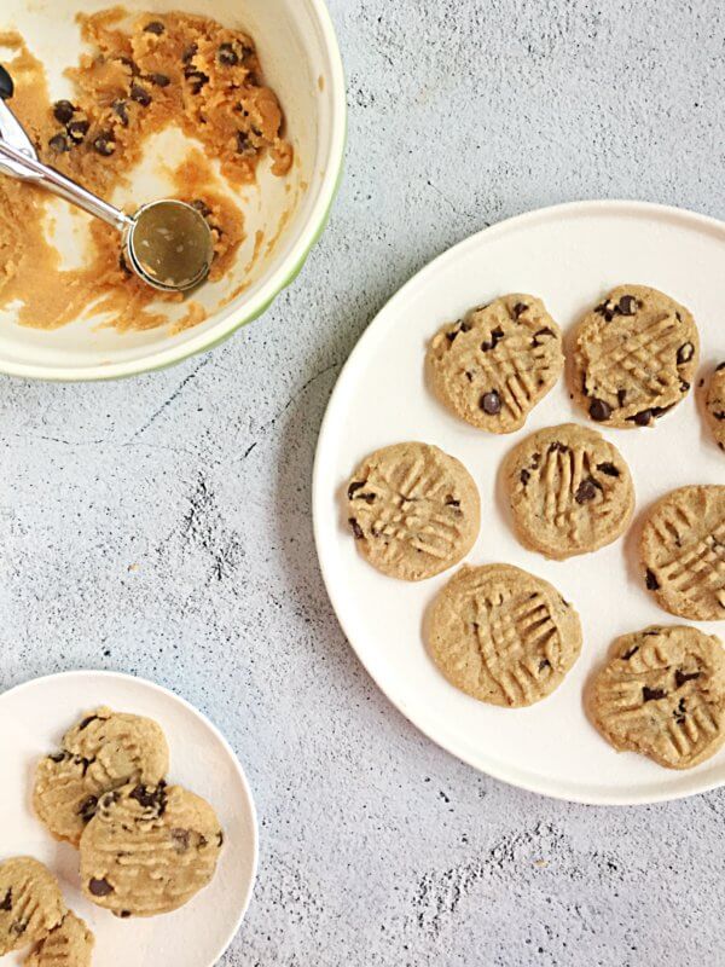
Operator: The round cookie at <503, 635> width? Tell me briefly.
Robot: Around 2.5 in, I'd say.
Operator: Looking at this photo, what's the depth of the round cookie at <503, 635>? Tell me briefly.
Robot: Maybe 22.9 in.
